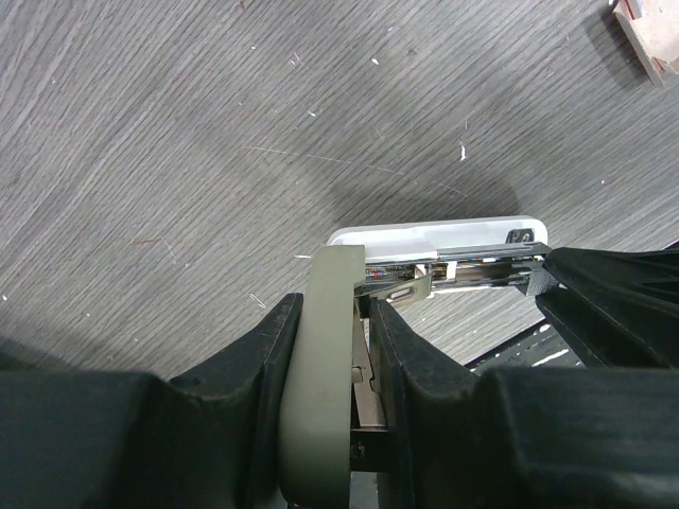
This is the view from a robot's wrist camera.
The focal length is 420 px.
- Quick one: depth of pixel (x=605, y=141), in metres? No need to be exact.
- 0.19 metres
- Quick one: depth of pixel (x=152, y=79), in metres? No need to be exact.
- 0.18 metres
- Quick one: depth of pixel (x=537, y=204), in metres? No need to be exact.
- 0.21 metres
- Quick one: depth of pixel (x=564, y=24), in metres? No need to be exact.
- 0.17 metres
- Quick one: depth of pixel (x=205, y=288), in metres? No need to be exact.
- 0.23 metres
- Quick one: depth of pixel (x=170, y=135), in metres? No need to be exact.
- 0.19 metres
